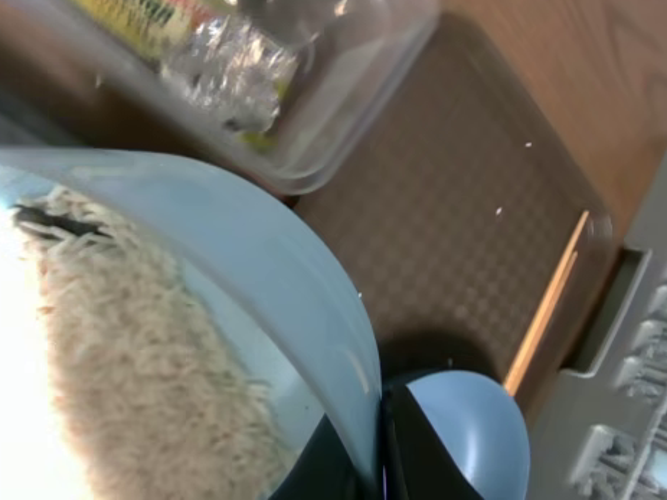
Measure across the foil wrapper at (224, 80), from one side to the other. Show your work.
Actual size ≈ 6.0 cm
Opposite edges: (203, 110), (260, 31)
Size in the image = √((260 - 203)² + (110 - 31)²) = 97 px
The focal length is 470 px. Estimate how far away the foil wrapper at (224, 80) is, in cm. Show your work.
Depth = focal length · actual size / size in the image = 470 · 6.0 / 97 = 29.1 cm
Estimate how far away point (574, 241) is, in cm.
46.2
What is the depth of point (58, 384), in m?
0.123
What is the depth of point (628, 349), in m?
0.439
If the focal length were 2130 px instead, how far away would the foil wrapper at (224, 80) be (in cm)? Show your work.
Depth = focal length · actual size / size in the image = 2130 · 6.0 / 97 = 131.8 cm
